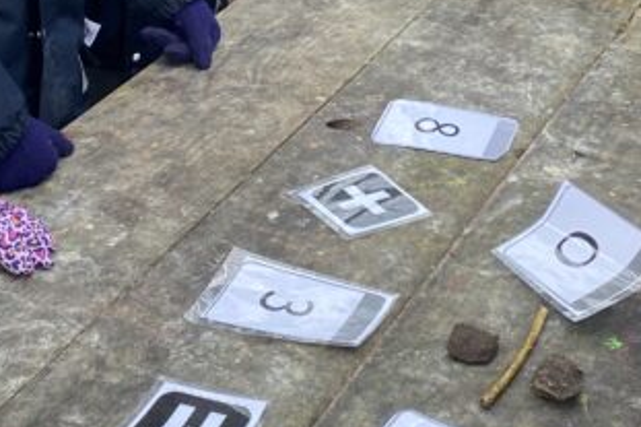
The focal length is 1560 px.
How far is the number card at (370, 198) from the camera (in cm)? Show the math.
Opposite edges: (295, 195), (429, 213)
Physical span ≈ 20.7 cm
Apparent span = √((429 − 295)² + (213 − 195)²) = 135 px
Distance = focal length × physical span / apparent span = 1560 × 20.7 / 135 = 239.2 cm
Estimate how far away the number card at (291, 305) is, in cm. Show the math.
Opposite edges: (211, 281), (376, 330)
Physical span ≈ 23.6 cm
Apparent span = √((376 − 211)² + (330 − 281)²) = 172 px
Distance = focal length × physical span / apparent span = 1560 × 23.6 / 172 = 214.0 cm
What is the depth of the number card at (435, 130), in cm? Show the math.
Opposite edges: (378, 119), (514, 141)
Physical span ≈ 23.3 cm
Apparent span = √((514 − 378)² + (141 − 119)²) = 138 px
Distance = focal length × physical span / apparent span = 1560 × 23.3 / 138 = 263.4 cm
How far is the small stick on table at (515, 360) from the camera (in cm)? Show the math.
Opposite edges: (548, 309), (482, 410)
Physical span ≈ 15.4 cm
Apparent span = √((548 − 482)² + (410 − 309)²) = 121 px
Distance = focal length × physical span / apparent span = 1560 × 15.4 / 121 = 198.5 cm
